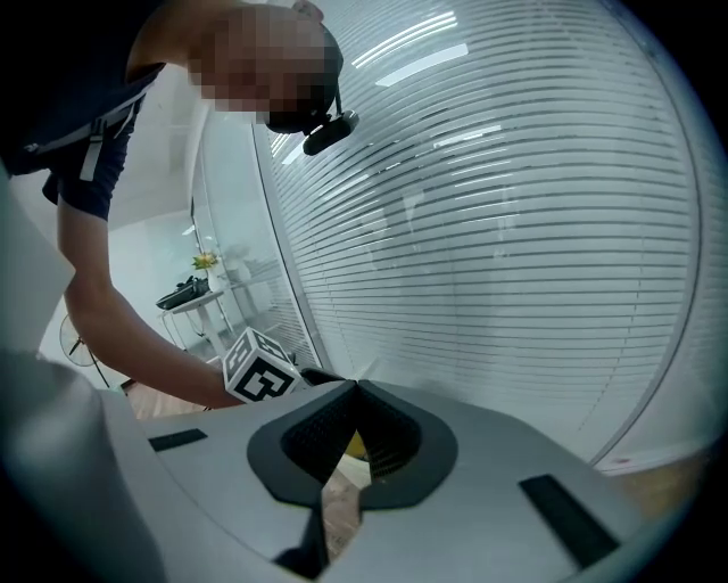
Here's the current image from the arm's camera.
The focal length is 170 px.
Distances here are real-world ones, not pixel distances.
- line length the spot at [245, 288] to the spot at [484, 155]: 1.225m
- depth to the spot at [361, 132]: 0.274m
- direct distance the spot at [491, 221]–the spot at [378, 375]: 0.520m
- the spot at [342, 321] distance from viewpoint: 0.532m
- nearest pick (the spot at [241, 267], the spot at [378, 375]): the spot at [378, 375]
